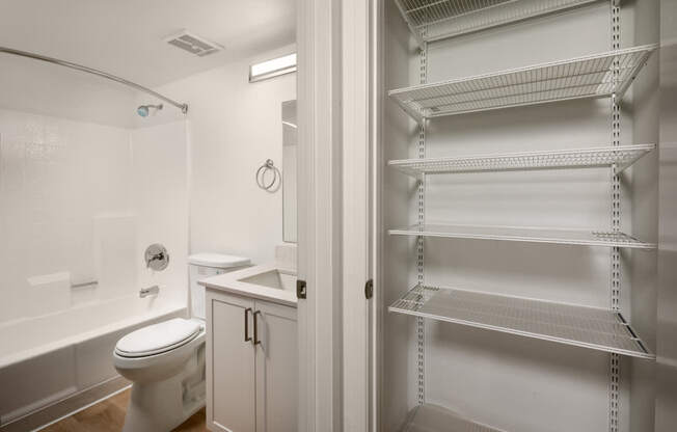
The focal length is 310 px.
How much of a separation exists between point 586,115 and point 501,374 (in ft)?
3.70

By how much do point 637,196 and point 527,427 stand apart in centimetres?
102

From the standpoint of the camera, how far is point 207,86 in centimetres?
245

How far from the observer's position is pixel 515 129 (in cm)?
131

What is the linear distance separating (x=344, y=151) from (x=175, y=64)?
209 cm

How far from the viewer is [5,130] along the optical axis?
2166mm

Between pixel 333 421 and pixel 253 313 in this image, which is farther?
pixel 253 313

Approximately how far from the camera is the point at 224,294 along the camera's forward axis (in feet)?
5.16

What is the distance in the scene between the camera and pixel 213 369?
1655mm

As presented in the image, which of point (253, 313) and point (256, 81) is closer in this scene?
point (253, 313)

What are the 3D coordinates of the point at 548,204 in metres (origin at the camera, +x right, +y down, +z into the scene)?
(0.86, -0.05, 1.25)

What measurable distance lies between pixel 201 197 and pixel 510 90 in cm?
224

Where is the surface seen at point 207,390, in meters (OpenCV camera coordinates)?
(-0.73, 0.97, 1.69)

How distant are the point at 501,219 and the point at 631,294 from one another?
0.50 metres

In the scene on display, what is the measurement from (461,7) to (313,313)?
1.39m

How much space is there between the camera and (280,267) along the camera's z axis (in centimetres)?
196

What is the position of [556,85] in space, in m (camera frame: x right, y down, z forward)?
(0.81, -0.48, 1.14)

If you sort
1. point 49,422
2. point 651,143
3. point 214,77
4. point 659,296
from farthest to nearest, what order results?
point 214,77
point 49,422
point 651,143
point 659,296

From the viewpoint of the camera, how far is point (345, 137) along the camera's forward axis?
0.98 meters

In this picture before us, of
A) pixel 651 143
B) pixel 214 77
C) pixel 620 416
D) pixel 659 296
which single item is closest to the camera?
pixel 659 296

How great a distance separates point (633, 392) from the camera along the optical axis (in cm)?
109

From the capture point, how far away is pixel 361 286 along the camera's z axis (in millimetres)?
967

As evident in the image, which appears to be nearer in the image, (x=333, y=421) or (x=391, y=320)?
(x=333, y=421)
